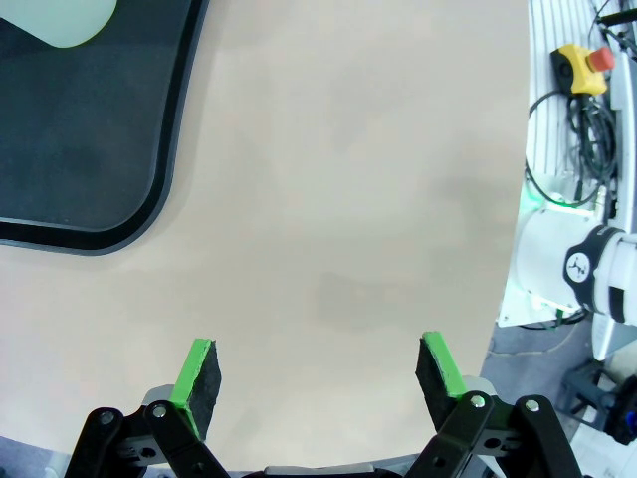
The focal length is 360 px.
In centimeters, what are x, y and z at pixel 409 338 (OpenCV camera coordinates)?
(8.0, 8.1, 30.0)

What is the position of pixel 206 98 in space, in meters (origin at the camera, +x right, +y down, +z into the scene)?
(-0.075, -0.099, 0.222)

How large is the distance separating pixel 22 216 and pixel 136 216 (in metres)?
0.10

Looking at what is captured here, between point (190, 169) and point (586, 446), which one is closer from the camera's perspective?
point (190, 169)

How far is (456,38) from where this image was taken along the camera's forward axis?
26.0 centimetres

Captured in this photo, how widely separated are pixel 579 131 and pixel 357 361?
50.8 cm

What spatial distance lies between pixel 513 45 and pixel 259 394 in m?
0.40

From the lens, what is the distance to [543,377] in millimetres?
1482

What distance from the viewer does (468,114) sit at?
276 mm

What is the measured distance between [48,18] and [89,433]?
0.22m

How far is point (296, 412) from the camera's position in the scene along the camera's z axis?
0.28 metres

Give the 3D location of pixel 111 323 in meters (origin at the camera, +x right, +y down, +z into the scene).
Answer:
(-0.151, 0.057, 0.231)

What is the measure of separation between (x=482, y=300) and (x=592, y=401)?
1.89 metres

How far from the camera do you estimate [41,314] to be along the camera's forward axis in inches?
8.41

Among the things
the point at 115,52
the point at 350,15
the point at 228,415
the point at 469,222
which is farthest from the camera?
the point at 469,222

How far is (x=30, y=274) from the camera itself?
8.15 inches

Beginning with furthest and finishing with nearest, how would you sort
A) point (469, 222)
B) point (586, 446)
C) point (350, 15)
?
point (586, 446) > point (469, 222) > point (350, 15)

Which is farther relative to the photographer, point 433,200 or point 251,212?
point 433,200

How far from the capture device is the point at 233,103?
0.746ft

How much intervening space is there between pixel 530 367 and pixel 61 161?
1.81 metres

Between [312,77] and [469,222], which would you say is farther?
[469,222]

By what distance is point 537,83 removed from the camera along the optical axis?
0.45m

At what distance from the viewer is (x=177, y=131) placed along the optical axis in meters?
0.21
